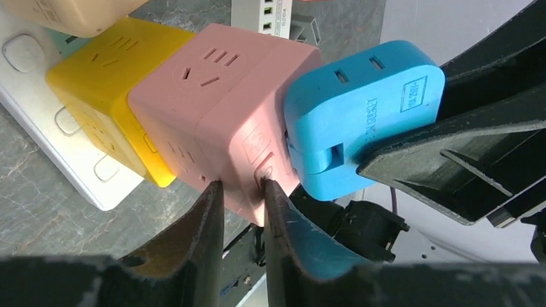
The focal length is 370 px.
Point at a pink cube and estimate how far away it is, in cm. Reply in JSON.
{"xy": [207, 100], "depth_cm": 13.5}
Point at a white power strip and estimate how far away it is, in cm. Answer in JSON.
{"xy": [262, 5], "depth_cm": 29.4}
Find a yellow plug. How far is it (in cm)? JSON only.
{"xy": [93, 79], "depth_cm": 16.3}
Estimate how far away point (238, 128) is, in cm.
12.2
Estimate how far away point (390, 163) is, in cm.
14.3
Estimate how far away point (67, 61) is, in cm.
18.0
